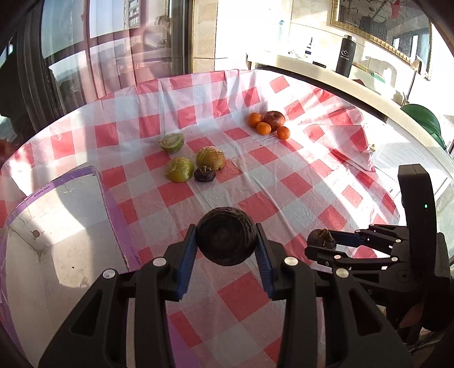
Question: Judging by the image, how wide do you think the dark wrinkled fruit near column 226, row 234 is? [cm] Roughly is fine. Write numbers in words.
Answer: four centimetres

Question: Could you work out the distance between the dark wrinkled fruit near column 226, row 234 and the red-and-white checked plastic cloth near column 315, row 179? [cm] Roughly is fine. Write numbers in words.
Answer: thirty-five centimetres

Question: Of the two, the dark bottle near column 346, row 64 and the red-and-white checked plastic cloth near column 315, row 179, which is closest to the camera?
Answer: the red-and-white checked plastic cloth

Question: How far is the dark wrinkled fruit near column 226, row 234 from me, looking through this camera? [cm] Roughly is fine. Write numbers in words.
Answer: ten centimetres

